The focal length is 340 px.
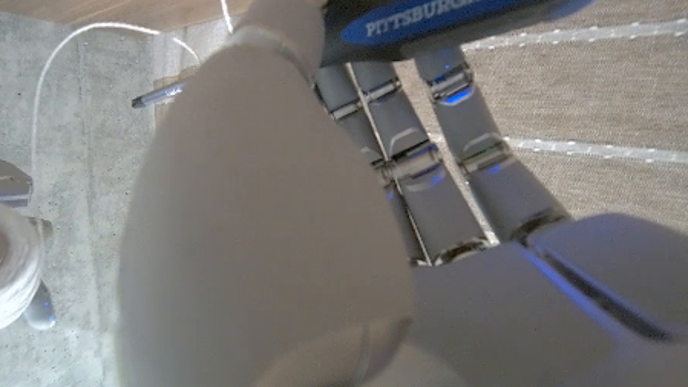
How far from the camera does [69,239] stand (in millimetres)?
726

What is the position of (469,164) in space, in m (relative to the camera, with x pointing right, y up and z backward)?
(0.040, 0.009, -0.116)

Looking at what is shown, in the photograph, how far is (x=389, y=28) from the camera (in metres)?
0.101

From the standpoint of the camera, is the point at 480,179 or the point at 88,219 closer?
the point at 480,179

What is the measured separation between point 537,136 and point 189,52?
0.687 metres

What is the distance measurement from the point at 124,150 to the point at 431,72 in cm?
91.0

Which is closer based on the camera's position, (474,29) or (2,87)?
(474,29)

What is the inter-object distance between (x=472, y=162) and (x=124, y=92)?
36.73 inches

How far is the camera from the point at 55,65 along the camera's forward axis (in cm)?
67.2

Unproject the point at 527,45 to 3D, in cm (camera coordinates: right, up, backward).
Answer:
(19.7, 15.0, -40.1)

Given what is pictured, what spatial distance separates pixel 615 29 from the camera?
1.195 feet

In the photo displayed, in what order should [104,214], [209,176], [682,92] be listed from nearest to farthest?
[209,176] → [682,92] → [104,214]

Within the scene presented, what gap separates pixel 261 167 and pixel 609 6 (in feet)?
1.452

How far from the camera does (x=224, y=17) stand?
642mm

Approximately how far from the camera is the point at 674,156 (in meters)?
0.353

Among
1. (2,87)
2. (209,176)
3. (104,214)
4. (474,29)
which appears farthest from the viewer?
(104,214)

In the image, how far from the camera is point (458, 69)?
121 millimetres

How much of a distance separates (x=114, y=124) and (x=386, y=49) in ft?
2.967

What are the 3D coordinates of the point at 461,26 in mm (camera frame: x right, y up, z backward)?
(32, 42, -98)

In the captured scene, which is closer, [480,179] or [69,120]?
[480,179]

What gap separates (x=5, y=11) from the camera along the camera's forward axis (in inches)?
23.16

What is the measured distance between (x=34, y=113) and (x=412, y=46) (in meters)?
0.891

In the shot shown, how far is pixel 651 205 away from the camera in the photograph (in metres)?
0.364
